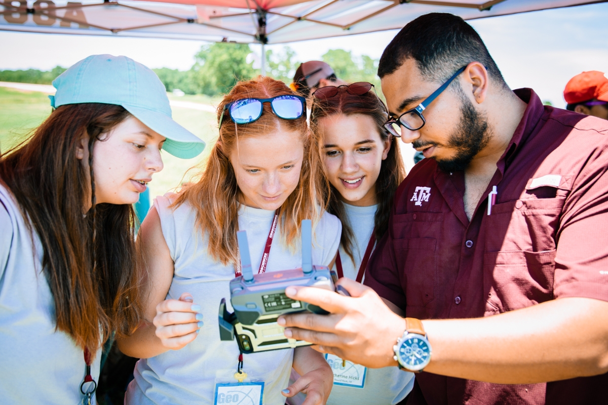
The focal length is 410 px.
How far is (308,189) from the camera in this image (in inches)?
90.6

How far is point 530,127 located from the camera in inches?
74.5

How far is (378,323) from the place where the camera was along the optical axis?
1.36m

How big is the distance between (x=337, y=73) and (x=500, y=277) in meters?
43.3

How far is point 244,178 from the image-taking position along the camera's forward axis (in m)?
2.05

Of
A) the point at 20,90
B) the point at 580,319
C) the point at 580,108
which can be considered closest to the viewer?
the point at 580,319

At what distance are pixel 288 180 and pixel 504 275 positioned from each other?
106cm

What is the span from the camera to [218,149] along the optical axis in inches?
90.2

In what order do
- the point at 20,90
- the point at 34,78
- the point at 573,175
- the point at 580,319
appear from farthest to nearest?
the point at 34,78 > the point at 20,90 > the point at 573,175 > the point at 580,319

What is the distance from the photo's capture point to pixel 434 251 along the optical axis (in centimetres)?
198

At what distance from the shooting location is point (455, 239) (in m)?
1.93

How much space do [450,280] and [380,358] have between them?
27.5 inches

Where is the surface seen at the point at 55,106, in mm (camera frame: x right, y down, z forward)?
(-946, -366, 1577)

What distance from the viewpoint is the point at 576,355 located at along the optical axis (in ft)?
4.43

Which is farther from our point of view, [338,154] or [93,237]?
[338,154]

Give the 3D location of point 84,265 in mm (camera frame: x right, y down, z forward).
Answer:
(-833, 239, 1568)

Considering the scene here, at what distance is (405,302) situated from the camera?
219 cm

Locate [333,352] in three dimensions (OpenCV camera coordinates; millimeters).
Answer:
(105, 532, 1471)

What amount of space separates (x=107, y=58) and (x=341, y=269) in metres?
1.62

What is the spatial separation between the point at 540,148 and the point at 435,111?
0.51 m

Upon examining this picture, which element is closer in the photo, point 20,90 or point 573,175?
point 573,175

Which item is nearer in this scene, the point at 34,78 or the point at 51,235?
the point at 51,235

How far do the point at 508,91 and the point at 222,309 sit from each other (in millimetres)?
1745
